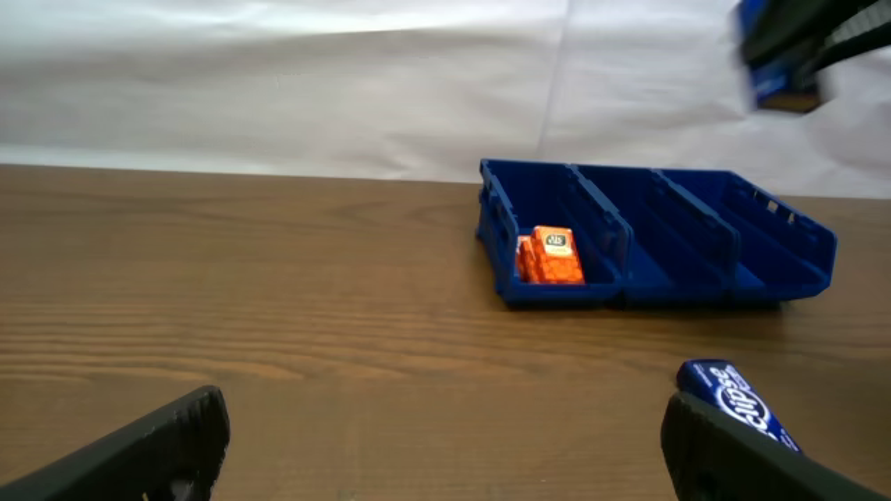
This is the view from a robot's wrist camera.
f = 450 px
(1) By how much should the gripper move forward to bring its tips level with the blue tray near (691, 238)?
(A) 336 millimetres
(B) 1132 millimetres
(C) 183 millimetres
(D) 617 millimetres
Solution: A
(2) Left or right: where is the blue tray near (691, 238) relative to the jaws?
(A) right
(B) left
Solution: A
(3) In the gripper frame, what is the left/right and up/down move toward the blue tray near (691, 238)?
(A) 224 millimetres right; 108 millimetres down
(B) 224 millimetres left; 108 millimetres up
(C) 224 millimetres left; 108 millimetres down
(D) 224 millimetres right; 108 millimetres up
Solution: A
